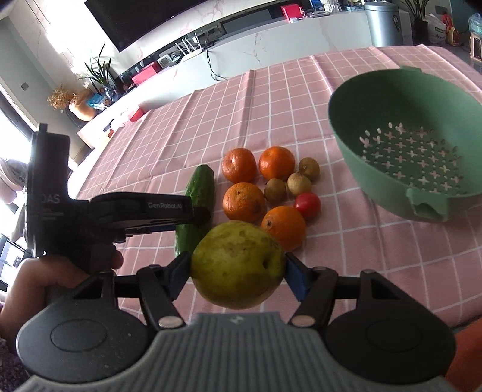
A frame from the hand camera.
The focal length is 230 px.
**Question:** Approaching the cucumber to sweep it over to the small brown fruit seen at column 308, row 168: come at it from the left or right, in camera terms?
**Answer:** Left.

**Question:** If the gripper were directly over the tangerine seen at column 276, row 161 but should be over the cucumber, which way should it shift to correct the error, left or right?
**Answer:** Left.

